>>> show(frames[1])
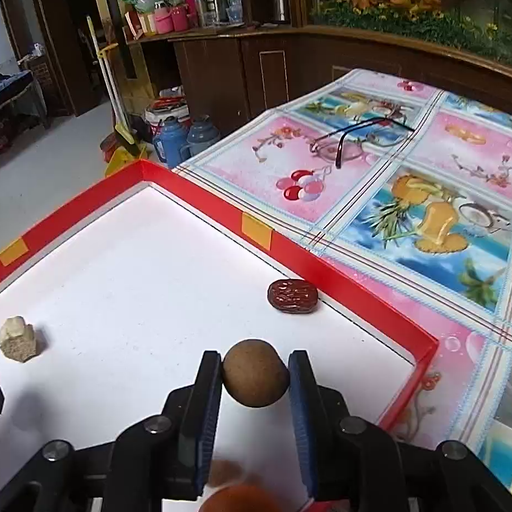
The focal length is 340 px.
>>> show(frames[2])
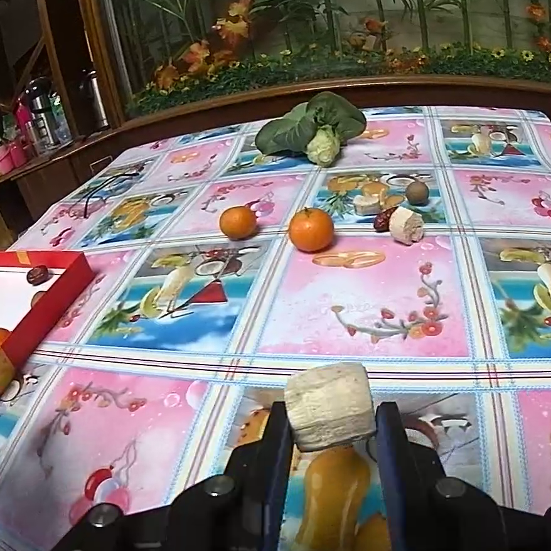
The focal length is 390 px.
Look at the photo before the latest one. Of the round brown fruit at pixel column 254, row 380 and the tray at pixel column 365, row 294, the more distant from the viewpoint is the tray.
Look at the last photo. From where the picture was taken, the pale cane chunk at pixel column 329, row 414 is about 4.4 inches away.
